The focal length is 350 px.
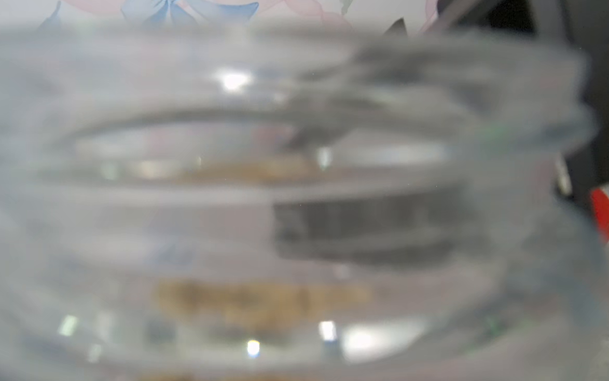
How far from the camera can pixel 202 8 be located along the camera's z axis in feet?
1.471

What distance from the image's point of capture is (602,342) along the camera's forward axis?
394mm

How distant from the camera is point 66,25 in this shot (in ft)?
1.294

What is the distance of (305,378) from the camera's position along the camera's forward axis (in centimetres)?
9.4
